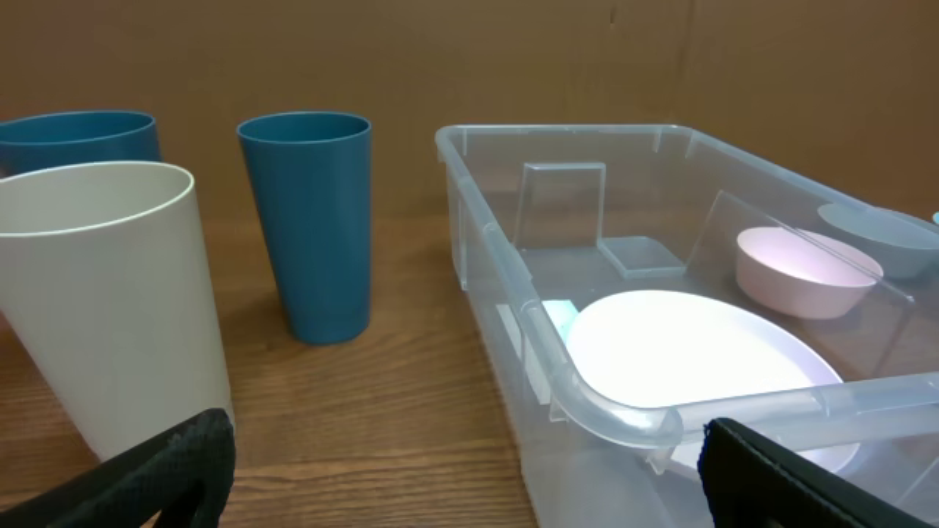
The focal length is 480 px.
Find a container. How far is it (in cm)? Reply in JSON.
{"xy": [605, 210], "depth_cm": 52.5}
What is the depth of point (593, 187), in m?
0.508
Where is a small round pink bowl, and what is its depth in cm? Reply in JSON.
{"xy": [797, 279], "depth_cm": 37.0}
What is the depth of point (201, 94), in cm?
50.9
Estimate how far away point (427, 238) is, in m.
0.552
